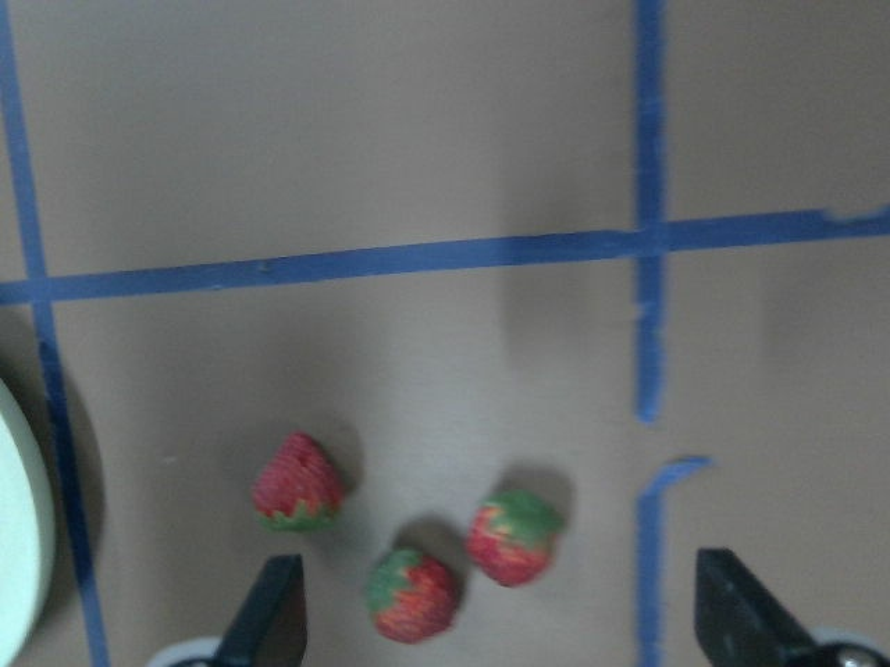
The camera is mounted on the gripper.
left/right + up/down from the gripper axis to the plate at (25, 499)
To center the plate at (25, 499) on the tool axis, the gripper moves 19.1 cm to the left and 2.3 cm down.

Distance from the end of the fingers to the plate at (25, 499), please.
Right now, the plate at (25, 499) is 22.1 cm from the gripper tips.

